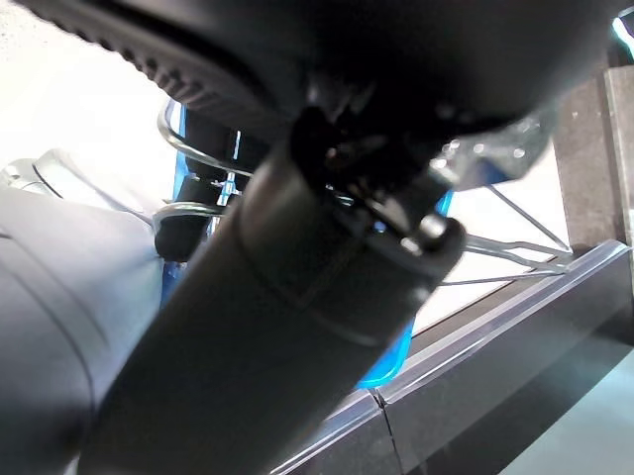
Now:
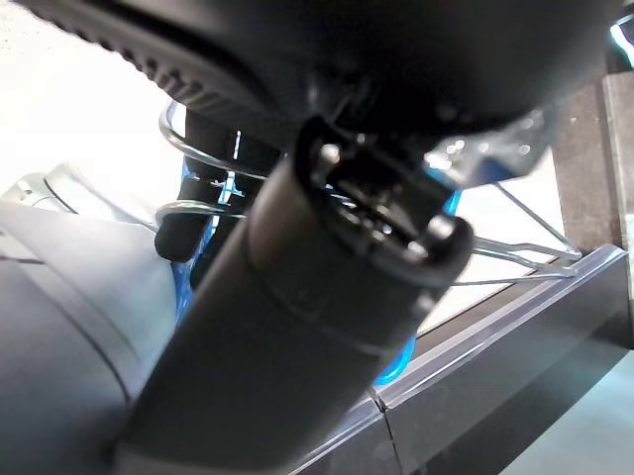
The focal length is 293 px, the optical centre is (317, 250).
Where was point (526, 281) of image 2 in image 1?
[525, 278]
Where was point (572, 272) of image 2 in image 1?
[574, 268]
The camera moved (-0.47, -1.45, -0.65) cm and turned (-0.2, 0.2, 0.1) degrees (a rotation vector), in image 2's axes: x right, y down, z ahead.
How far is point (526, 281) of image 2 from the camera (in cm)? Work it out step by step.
In image 1: (525, 278)
Lens distortion: small
Corrected for the turn = (525, 278) rotated by (0.2, -0.2, -0.1) degrees = (523, 277)
Shift in y = 277 - 281 = -4 px, too small to triangulate
Estimated depth ≈ 69.1 cm
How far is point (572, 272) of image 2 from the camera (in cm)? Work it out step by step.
In image 1: (574, 268)
Lens distortion: small
Corrected for the turn = (574, 268) rotated by (0.2, -0.2, -0.1) degrees = (572, 266)
Shift in y = 266 - 272 = -6 px, too small to triangulate
Estimated depth ≈ 67.9 cm
